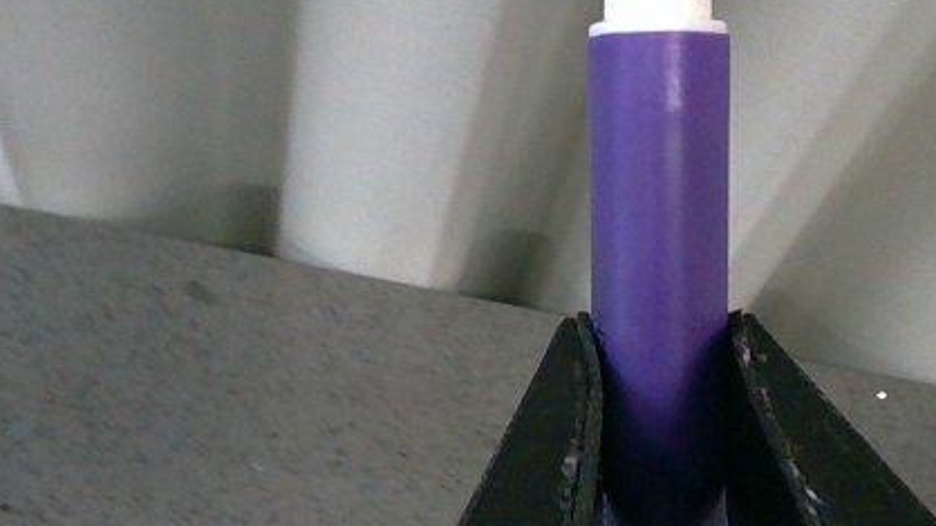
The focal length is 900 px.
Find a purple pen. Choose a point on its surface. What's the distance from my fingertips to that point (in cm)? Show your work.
Where the fingertips would meet: pixel (644, 351), depth ≈ 10.2 cm
Purple pen: pixel (659, 54), depth ≈ 8.9 cm
Ahead = object depth - fingertip depth = 8.9 - 10.2 = -1.3 cm
Right of the fingertips ≈ 0.0 cm
Down from the fingertips ≈ -3.2 cm
Straight-line distance = √(ahead² + right² + down²) = √((-1.3)² + 0.0² + (-3.2)²) = 3.5 cm
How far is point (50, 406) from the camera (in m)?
0.33
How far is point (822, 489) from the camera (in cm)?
7.1
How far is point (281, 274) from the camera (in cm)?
40.0
